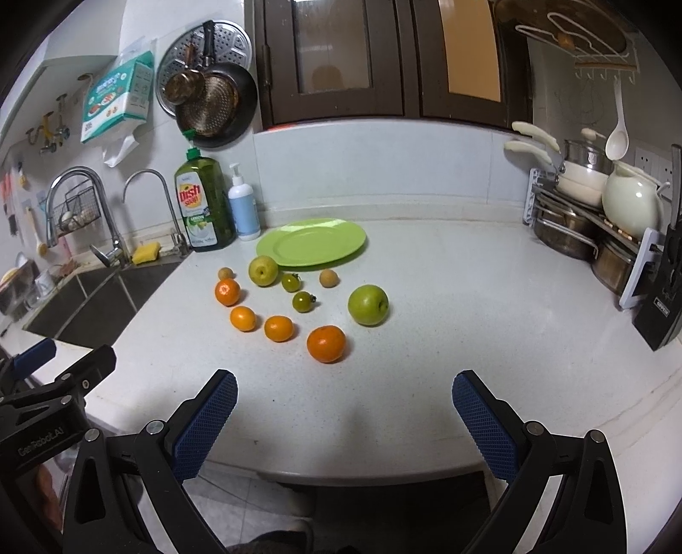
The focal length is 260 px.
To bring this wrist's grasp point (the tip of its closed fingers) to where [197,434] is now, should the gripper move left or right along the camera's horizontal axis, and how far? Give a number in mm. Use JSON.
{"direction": "left", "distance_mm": 51}

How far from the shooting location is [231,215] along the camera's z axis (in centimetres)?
58.5

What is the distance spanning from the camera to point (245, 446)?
0.20 m

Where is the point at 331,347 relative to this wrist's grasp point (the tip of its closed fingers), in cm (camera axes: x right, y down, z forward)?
(-1.4, 2.1, 14.1)

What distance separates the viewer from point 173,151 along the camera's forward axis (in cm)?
52.6

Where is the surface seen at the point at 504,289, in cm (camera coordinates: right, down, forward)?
(26.1, -0.6, 37.1)

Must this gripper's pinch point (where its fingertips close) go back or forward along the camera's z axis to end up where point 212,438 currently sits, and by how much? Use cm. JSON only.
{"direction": "back", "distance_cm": 5.1}

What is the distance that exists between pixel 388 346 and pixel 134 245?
0.89 meters

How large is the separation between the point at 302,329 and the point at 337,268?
0.15 metres

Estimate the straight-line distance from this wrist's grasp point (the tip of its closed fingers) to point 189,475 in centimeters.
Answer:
9.0

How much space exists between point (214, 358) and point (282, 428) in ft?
0.45

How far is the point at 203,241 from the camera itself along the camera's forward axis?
552mm

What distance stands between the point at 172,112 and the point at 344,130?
1.534 feet

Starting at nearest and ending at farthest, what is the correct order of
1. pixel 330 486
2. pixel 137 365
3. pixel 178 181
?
pixel 330 486 → pixel 137 365 → pixel 178 181

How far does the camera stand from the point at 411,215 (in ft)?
2.06

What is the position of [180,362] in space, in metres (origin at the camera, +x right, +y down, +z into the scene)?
(-0.217, 0.091, 0.289)

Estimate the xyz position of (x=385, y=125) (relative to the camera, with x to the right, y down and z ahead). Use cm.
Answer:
(9.4, -38.6, 51.3)

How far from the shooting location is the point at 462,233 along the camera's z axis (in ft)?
1.81

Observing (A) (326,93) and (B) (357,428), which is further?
(A) (326,93)

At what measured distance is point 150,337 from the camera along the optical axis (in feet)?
1.08

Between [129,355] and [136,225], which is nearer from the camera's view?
[129,355]

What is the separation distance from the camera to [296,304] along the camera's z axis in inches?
13.82

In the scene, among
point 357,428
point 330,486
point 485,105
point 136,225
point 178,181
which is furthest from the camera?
point 136,225

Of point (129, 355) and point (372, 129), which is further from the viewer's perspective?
point (372, 129)

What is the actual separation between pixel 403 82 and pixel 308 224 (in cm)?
45.1

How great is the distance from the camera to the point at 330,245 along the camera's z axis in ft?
1.70

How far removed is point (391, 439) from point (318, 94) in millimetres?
713
